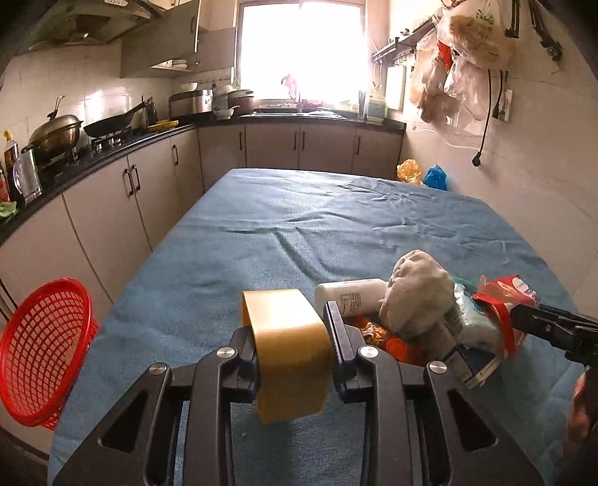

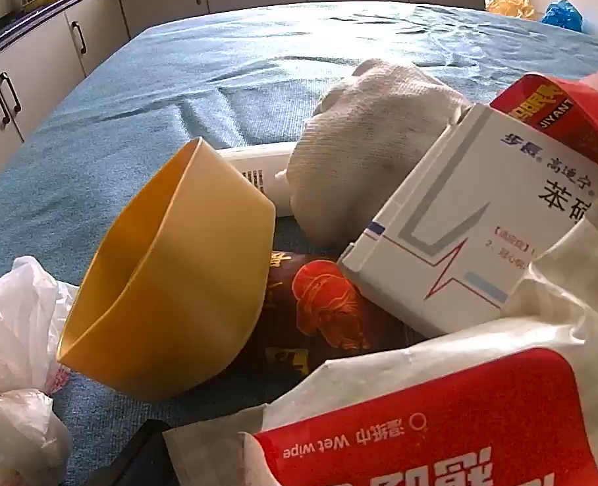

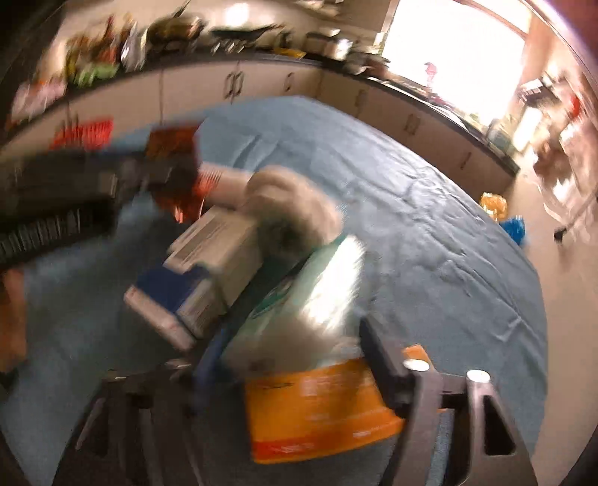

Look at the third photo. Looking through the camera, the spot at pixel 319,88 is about fifty-two inches away.
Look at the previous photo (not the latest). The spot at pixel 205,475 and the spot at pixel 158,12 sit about sixty-six inches from each other.
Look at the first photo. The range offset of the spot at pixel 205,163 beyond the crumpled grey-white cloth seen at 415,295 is fifty-four inches.
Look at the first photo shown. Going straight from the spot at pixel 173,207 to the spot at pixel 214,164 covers nineteen inches.
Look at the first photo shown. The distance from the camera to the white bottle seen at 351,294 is seven inches.
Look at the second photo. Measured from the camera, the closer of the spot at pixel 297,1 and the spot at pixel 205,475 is the spot at pixel 205,475.
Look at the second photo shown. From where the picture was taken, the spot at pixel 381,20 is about fifteen inches away.
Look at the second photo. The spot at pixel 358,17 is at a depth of fifteen inches.
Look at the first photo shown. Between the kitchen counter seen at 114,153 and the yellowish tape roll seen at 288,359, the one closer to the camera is the yellowish tape roll.
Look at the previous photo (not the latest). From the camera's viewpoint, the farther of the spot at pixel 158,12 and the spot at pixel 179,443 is the spot at pixel 158,12.
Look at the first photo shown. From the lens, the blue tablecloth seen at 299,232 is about twelve inches away.
